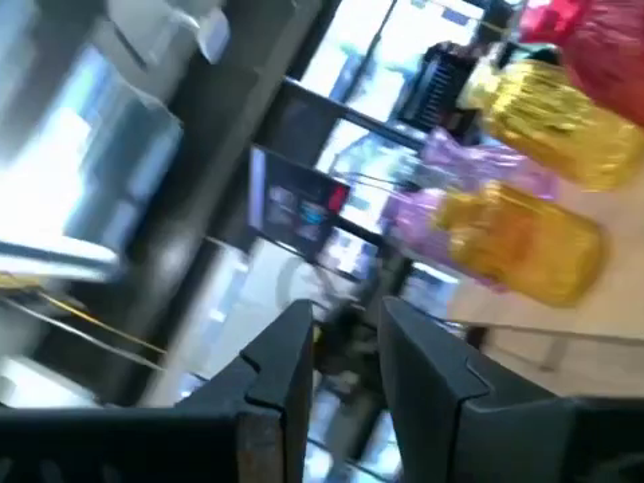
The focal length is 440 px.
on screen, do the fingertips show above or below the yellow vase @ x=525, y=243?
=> Below.
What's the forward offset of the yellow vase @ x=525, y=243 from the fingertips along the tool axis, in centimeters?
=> Roughly 15.0 cm.
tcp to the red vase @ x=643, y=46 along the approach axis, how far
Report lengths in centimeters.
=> Roughly 12.3 cm.
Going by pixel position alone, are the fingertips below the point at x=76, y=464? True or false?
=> False.
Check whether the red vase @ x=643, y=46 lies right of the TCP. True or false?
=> True.
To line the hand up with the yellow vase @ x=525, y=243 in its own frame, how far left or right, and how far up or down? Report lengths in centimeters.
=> 12.2 cm right / 3.7 cm down.
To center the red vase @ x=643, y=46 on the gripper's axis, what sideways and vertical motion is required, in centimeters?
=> 14.5 cm right / 7.1 cm up.
